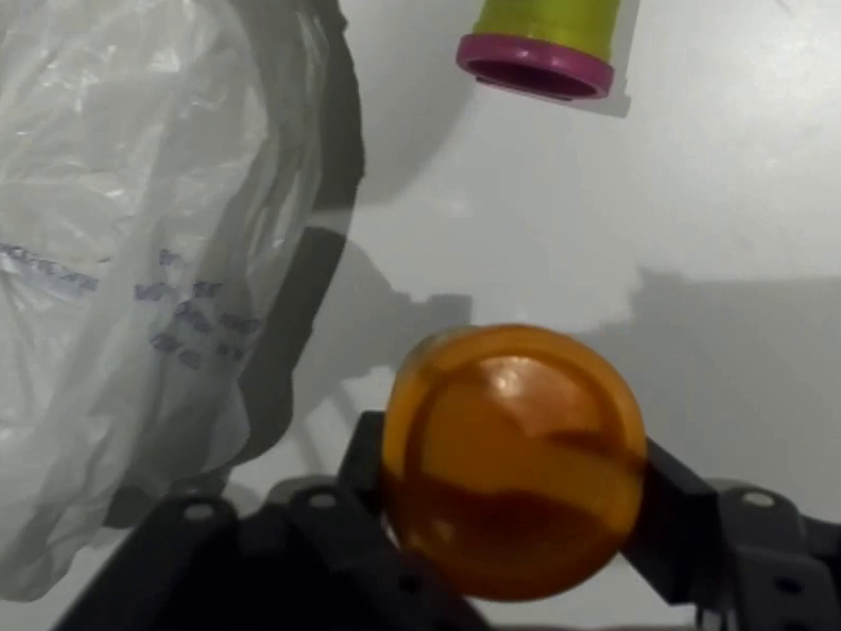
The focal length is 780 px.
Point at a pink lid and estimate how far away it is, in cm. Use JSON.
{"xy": [503, 51], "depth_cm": 23.5}
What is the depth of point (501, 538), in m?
0.137
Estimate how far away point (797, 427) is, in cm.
30.7
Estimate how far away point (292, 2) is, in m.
0.268
